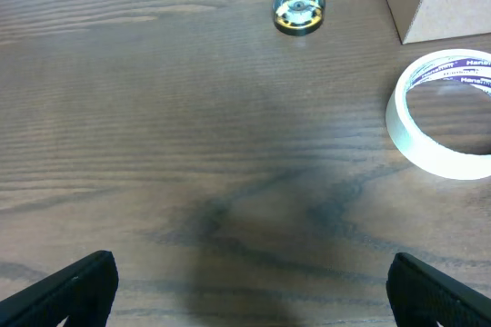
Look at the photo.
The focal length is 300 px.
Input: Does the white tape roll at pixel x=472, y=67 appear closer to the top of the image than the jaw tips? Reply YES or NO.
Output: YES
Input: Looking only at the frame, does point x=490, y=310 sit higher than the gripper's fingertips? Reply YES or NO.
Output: NO
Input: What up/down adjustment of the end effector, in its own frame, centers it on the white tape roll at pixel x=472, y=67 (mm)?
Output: up by 42
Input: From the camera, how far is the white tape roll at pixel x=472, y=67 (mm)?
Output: 208
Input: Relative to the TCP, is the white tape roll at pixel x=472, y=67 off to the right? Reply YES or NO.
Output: YES
